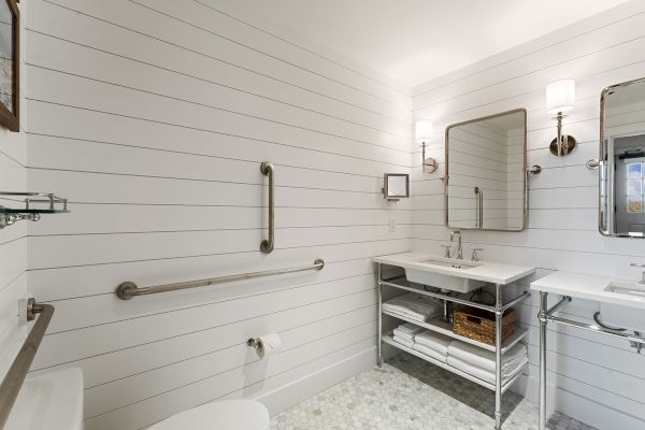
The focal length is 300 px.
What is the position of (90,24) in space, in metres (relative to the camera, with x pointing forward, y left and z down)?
(1.25, 0.96, -0.79)

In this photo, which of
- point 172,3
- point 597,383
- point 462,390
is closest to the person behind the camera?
point 172,3

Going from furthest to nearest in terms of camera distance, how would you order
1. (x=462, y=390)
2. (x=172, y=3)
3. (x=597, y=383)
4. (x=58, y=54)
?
(x=462, y=390)
(x=597, y=383)
(x=172, y=3)
(x=58, y=54)

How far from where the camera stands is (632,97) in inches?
64.1

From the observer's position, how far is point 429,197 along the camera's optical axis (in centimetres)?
258

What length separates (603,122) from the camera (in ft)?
5.59

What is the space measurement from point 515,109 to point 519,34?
452 millimetres

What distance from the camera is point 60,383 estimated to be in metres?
0.98

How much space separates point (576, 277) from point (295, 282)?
1605 mm

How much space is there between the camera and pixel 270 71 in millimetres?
1802

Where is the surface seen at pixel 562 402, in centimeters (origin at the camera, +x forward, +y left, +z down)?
(187, -148, 115)

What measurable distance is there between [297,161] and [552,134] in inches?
63.5

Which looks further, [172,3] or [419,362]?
[419,362]

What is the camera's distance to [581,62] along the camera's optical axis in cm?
179

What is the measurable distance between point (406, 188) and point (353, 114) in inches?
28.3

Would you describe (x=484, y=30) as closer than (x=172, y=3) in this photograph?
No

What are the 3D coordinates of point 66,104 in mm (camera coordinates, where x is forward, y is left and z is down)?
(1209, 1021, -439)

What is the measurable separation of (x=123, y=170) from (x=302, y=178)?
0.97 m

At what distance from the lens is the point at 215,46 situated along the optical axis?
1.59 metres

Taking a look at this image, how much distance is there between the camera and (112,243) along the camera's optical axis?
1306mm

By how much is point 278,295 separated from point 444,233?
4.75 ft

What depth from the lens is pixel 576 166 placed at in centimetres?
181

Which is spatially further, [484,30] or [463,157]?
[463,157]
